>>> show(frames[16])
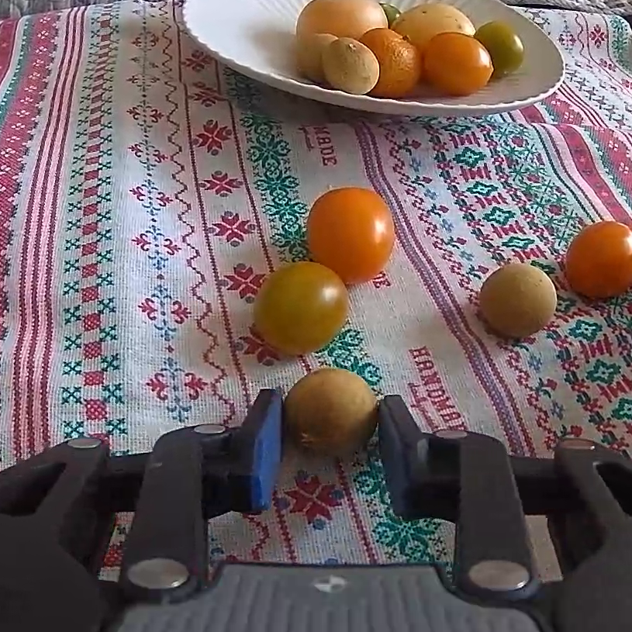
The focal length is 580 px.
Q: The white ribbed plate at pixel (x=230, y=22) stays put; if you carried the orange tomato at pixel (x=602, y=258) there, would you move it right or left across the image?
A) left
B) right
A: A
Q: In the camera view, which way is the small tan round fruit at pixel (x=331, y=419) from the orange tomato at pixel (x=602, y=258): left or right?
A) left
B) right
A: A
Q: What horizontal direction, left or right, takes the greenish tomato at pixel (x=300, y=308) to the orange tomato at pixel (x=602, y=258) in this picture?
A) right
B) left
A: A
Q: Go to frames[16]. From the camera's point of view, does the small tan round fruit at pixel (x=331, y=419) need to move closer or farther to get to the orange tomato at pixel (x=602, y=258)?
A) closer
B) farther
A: B
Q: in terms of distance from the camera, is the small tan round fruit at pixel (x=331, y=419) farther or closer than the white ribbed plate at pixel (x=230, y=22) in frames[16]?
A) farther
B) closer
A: B
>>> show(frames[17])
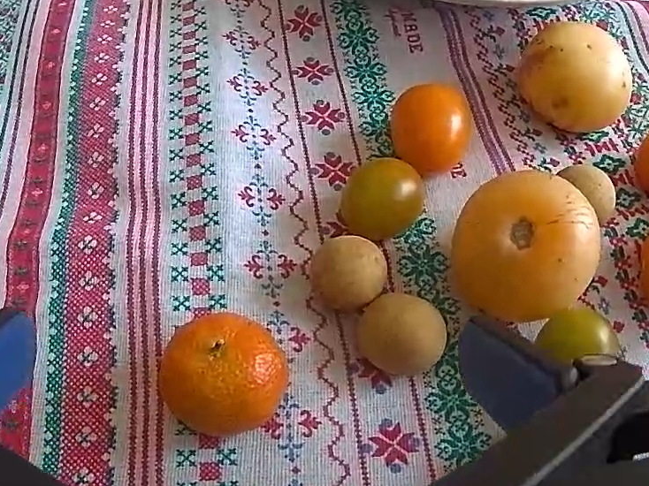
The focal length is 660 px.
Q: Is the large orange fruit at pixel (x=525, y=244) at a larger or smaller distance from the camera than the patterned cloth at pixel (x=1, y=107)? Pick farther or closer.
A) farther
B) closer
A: B
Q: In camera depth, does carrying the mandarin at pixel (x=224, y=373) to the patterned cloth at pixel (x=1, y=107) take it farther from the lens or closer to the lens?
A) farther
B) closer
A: A
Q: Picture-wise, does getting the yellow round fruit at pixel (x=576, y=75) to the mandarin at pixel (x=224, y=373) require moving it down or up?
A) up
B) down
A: B
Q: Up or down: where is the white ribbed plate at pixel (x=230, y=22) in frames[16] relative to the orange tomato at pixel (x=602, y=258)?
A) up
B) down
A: A
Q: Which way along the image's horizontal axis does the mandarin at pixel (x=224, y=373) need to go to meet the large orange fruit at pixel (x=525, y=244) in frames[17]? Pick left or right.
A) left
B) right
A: B
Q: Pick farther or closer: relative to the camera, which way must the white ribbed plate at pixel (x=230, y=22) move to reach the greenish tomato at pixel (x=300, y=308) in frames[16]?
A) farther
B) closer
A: B
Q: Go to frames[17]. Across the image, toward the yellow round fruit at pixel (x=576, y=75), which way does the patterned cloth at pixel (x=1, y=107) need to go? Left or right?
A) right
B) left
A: A
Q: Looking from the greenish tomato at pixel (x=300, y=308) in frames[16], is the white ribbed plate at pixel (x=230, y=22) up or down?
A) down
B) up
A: B
